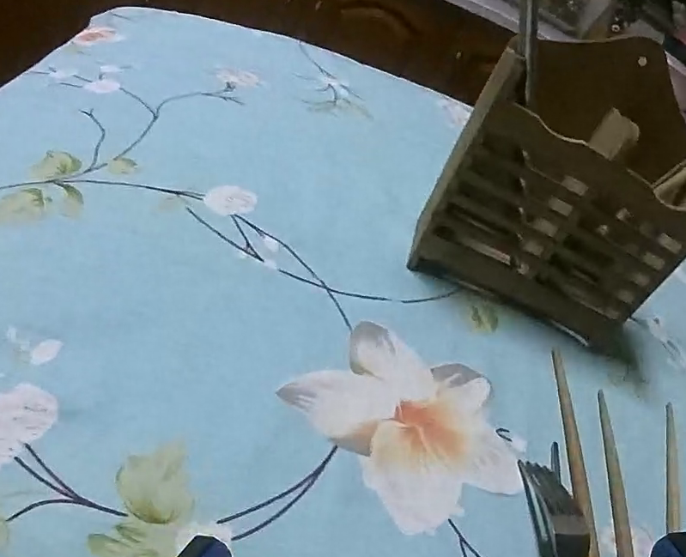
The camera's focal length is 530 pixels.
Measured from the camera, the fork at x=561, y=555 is 190 mm away.
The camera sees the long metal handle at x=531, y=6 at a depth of 229 mm.
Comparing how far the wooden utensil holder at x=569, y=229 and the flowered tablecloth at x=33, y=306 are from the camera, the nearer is the flowered tablecloth.
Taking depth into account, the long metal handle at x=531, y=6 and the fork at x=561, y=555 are 261 mm apart.
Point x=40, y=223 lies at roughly 245 mm from the camera.
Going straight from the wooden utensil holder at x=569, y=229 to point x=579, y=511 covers 152 mm.
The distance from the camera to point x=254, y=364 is 224 mm.
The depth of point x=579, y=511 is 213 mm.
